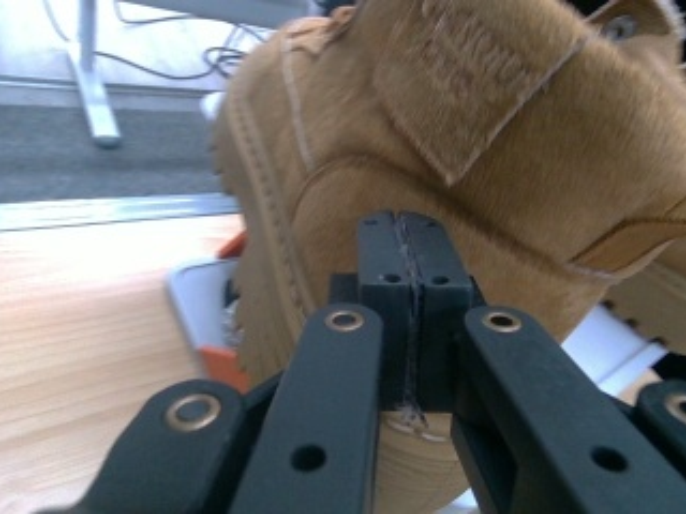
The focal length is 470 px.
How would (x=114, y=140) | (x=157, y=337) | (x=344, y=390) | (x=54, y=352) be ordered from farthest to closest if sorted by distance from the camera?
(x=114, y=140)
(x=157, y=337)
(x=54, y=352)
(x=344, y=390)

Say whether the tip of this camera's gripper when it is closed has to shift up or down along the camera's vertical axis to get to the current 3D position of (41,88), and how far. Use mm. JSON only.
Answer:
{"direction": "up", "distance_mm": 497}

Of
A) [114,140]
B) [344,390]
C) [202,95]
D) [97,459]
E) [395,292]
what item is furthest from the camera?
[202,95]

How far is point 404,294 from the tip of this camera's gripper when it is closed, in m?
0.027

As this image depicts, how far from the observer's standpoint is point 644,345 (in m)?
0.294

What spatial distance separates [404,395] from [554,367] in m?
0.034

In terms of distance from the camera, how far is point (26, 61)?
1.454 meters

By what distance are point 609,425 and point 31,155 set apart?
1467 millimetres

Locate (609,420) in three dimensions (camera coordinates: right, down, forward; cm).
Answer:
(3.2, 2.0, 5.3)

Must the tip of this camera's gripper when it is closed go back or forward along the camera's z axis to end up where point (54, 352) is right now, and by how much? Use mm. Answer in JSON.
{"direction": "forward", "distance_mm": 207}

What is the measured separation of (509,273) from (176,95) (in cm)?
173.8

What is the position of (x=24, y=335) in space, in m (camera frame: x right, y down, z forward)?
(-0.211, 0.052, 0.317)

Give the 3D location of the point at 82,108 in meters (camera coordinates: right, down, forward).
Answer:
(-0.774, -0.444, 1.418)

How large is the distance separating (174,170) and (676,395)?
147.3 centimetres

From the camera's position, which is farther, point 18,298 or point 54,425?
point 18,298

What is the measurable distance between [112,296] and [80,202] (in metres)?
0.968

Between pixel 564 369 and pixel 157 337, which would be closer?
pixel 564 369

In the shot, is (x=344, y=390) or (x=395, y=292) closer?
(x=344, y=390)

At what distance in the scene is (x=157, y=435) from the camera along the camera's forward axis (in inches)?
2.18

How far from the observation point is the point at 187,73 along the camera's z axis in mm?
1763

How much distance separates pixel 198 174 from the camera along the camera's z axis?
1427mm

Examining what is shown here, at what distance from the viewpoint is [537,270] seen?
0.128 meters

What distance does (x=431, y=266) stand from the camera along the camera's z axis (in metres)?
0.091

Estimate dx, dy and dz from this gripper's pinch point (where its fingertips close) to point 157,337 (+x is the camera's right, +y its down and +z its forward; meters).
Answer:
(-0.152, 0.058, 0.241)

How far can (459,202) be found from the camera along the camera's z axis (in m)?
0.127

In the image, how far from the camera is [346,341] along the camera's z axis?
7.1cm

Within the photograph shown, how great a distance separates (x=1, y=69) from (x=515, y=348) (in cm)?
175.3
